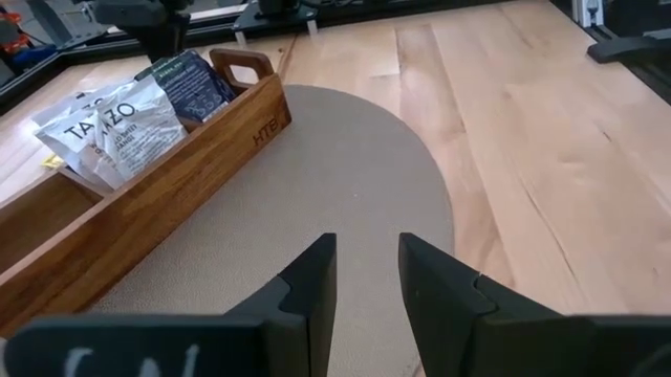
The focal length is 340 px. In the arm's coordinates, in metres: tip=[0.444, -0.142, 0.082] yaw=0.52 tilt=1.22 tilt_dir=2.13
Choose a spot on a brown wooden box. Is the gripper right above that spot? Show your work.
Brown wooden box: at (80, 234)
Where the gripper would land: (381, 359)
Error right in the image ≈ -0.163 m
Error up in the image ≈ 0.059 m
Image right, in the arm's axes = (cos(yaw), sin(yaw)) = (cos(0.52), sin(0.52)) = (0.868, 0.497)
Image up, in the arm's axes = (-sin(yaw), cos(yaw)) = (-0.497, 0.868)
Move = error right × image right + error up × image up = -0.163 × (0.868, 0.497) + 0.059 × (-0.497, 0.868) = (-0.171, -0.030) m
New position = tip + move = (0.444, -0.142) + (-0.171, -0.030) = (0.273, -0.172) m
Length of the move = √((-0.171)² + (-0.030)²) = 0.174 m
Lined up (within 0.02 m)? 0.174 ≥ 0.02, so no
